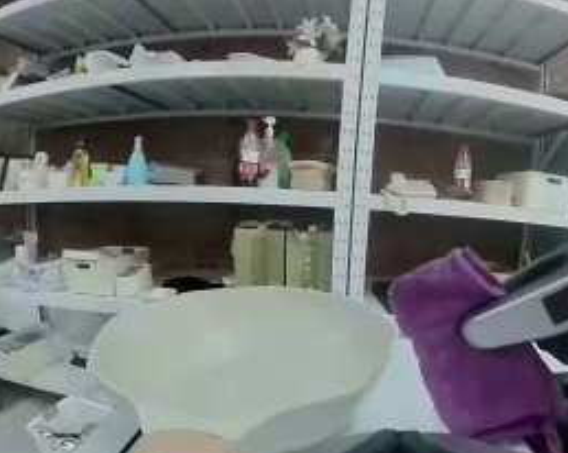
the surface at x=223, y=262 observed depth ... 190 centimeters.
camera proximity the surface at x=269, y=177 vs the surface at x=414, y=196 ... The surface at x=414, y=196.
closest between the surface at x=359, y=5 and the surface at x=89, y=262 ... The surface at x=359, y=5.
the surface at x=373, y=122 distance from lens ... 107 centimeters.
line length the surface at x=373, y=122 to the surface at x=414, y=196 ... 29 centimeters.
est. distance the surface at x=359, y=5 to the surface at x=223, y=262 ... 140 centimeters.
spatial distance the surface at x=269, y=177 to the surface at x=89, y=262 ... 79 centimeters.
